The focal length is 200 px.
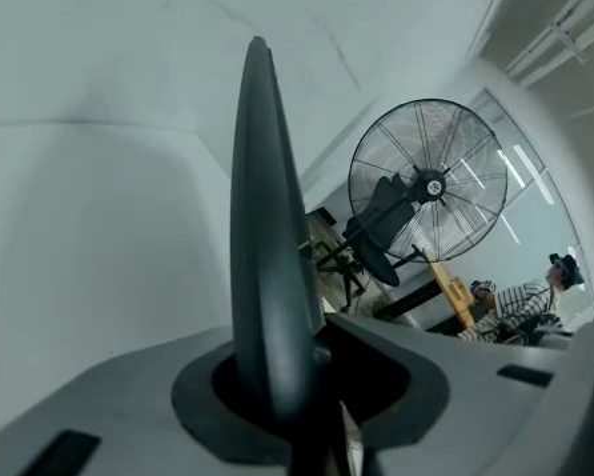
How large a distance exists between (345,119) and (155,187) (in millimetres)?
760

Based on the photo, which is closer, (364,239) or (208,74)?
(208,74)

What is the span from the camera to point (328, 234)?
2.20m

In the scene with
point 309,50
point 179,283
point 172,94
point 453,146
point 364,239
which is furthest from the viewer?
point 364,239

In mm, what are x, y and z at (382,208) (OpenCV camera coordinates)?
(439, -144, 966)

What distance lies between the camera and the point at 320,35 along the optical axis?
27.6 centimetres

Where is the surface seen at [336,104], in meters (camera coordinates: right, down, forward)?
(0.128, -0.436, 0.565)

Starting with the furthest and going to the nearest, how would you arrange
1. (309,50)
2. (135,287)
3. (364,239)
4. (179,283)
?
1. (364,239)
2. (309,50)
3. (179,283)
4. (135,287)

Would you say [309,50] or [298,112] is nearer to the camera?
[309,50]

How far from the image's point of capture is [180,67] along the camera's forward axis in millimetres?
195

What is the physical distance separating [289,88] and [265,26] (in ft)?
0.56

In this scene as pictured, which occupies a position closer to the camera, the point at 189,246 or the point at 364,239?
the point at 189,246

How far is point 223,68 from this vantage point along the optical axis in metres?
0.24

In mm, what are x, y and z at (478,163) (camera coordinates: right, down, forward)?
(807, -307, 659)

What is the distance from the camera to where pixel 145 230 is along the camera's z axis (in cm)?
17.5

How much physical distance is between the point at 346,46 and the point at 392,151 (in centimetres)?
56.9

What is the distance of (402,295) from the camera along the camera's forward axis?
6.787ft

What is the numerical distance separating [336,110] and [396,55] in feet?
1.01

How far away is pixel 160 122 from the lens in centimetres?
25.0

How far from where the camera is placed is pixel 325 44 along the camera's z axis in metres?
0.31

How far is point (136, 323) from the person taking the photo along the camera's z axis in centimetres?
13.0

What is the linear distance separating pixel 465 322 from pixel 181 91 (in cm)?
181.0

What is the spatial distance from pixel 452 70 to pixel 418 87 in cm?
67.0
